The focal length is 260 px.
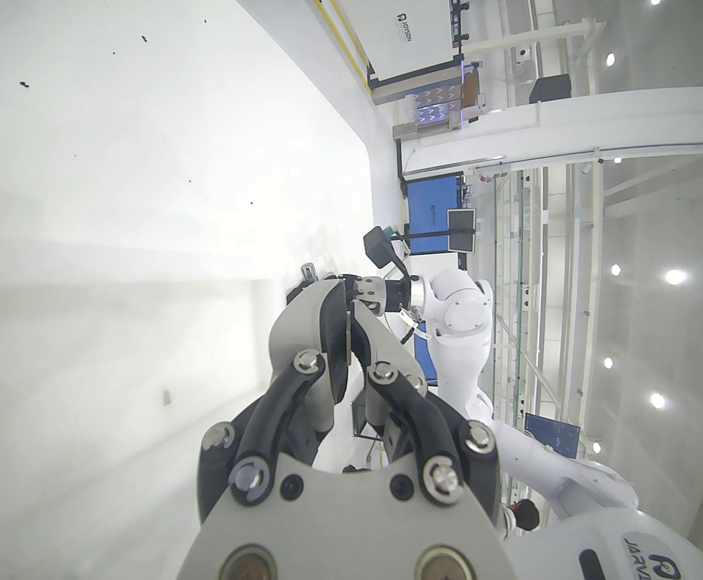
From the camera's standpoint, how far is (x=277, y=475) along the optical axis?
6.1 centimetres

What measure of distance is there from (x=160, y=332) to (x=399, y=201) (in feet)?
14.817

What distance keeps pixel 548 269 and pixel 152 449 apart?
629.3cm

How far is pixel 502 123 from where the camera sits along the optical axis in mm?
3662

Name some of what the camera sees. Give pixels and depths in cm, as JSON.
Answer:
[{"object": "key", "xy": [347, 338], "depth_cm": 12.5}]

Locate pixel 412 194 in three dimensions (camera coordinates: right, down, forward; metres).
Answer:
(1.078, -1.775, 4.307)

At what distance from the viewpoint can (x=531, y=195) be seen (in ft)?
16.109

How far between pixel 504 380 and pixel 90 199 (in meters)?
7.175

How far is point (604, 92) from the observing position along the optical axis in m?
3.442

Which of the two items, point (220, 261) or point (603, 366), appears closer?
point (220, 261)

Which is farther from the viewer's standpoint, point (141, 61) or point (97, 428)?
point (141, 61)

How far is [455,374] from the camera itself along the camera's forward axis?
47.4 centimetres

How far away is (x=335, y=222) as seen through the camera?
0.533m

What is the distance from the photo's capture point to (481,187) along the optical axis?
17.122 ft

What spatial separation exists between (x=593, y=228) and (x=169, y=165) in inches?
230.45

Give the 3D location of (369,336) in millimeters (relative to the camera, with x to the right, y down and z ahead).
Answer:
(9, 14, 107)

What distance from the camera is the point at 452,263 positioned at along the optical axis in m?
4.473
